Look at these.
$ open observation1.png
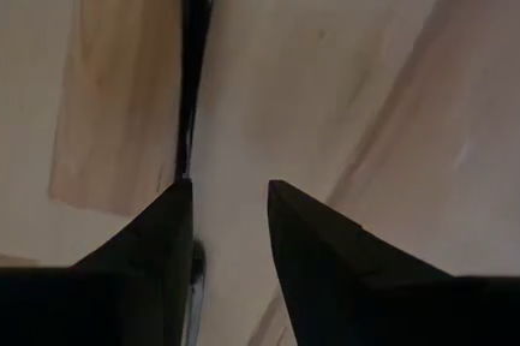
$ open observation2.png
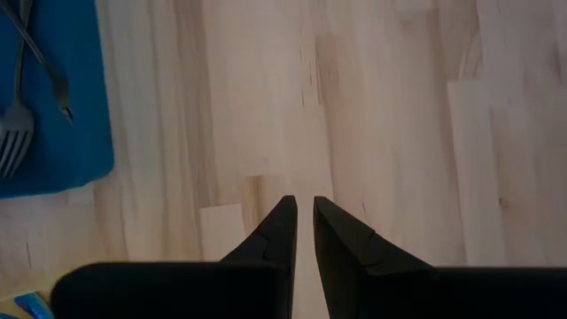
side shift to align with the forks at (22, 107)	0.253 meters to the left
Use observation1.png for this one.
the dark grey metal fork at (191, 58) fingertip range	0.043 meters
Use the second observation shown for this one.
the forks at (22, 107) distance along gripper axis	0.165 meters
